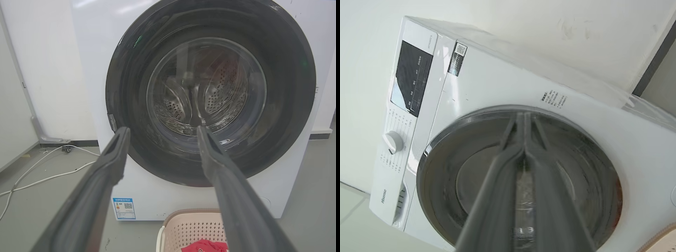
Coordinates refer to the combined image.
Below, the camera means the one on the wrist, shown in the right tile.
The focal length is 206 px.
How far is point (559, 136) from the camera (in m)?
0.419
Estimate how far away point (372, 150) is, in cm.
127.7
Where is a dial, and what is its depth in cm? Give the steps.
Location: (393, 142)
Opposite edges: (389, 131), (399, 151)
Apparent size = sqrt((399 - 389)**2 + (151 - 131)**2) = 22 px
Real size ~ 5.5 cm
Depth = focal length * real size / apparent size = 206 * 5.5 / 22 = 51.5 cm
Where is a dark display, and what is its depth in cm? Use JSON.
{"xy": [412, 79], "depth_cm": 45.9}
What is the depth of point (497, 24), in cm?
97.4
